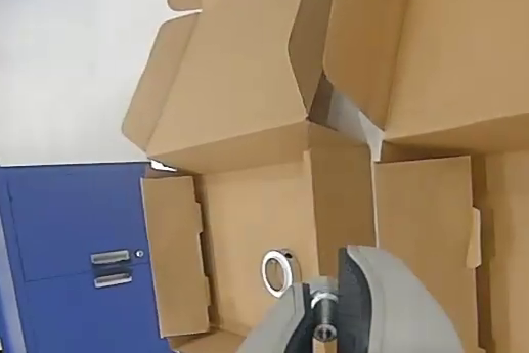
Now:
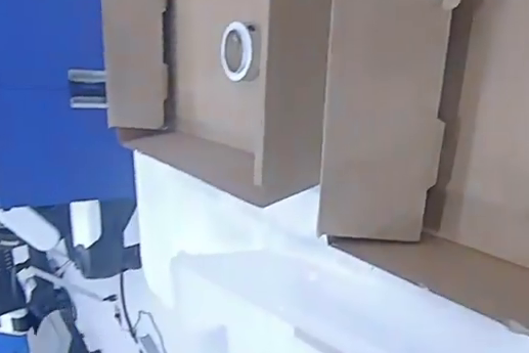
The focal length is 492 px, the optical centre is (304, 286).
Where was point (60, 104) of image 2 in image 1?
[85, 287]
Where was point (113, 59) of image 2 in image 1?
[160, 279]
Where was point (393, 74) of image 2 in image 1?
hidden
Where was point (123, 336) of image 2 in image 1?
out of view
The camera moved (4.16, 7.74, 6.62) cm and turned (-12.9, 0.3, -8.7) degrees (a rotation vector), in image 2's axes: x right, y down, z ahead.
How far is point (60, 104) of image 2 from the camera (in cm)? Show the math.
Same point in image 1: (85, 287)
Lens distortion: too large to triangulate
Depth ≈ 120.1 cm
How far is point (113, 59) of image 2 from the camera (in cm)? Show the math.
Same point in image 1: (160, 279)
Lens distortion: too large to triangulate
Depth ≈ 53.4 cm
